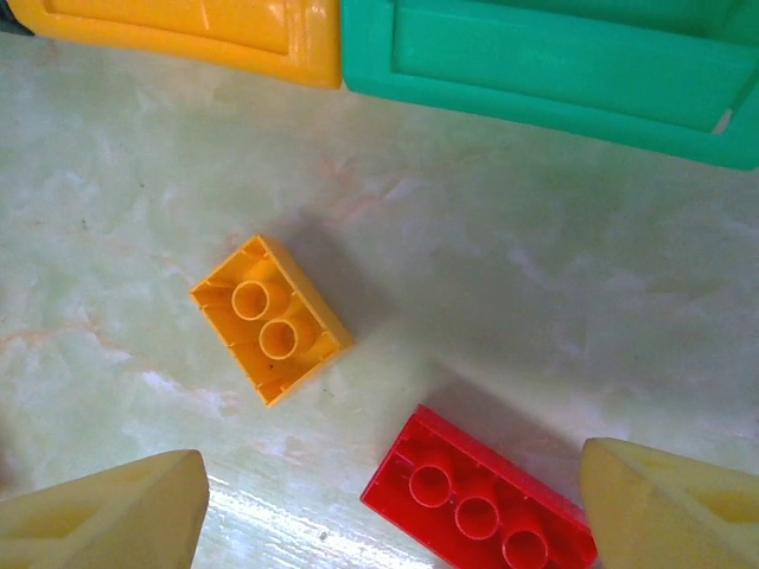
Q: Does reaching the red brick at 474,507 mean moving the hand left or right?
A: The red brick at 474,507 is positioned to the gripper's right.
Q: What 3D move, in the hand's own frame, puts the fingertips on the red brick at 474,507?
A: In the end effector's frame, the offset from the fingertips to the red brick at 474,507 is 2.6 cm to the right, 4.9 cm down and 3.0 cm forward.
